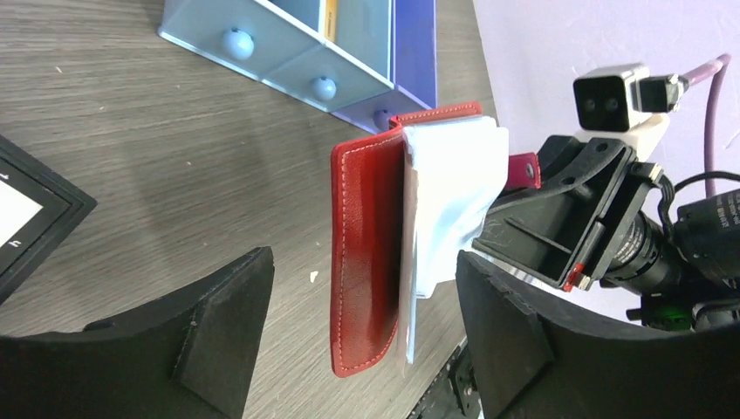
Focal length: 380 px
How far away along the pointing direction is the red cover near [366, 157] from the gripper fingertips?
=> approximately 2.1 cm
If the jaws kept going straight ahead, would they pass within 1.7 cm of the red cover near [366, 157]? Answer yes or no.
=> no
